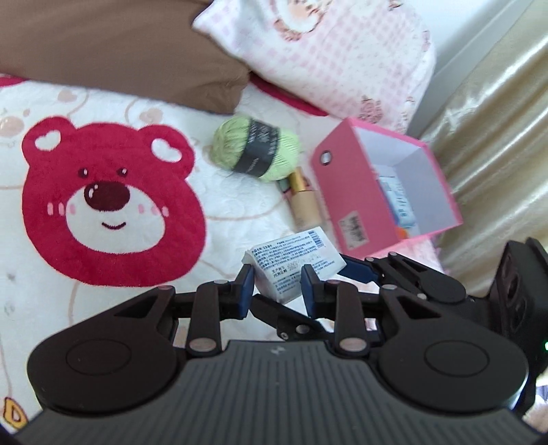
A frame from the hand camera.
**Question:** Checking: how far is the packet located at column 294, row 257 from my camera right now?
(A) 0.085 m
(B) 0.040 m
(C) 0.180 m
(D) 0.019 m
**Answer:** (C) 0.180 m

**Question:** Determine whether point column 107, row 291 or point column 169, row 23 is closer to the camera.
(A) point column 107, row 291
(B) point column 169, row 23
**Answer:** (A) point column 107, row 291

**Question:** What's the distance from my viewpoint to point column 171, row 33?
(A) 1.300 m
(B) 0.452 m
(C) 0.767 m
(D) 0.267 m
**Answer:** (D) 0.267 m

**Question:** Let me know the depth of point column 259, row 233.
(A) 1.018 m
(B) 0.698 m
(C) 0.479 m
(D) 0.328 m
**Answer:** (D) 0.328 m

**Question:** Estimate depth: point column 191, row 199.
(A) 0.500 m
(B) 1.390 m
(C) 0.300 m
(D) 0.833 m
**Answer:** (C) 0.300 m

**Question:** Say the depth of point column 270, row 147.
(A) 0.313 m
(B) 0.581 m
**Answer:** (A) 0.313 m

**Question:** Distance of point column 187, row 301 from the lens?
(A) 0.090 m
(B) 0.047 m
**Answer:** (A) 0.090 m

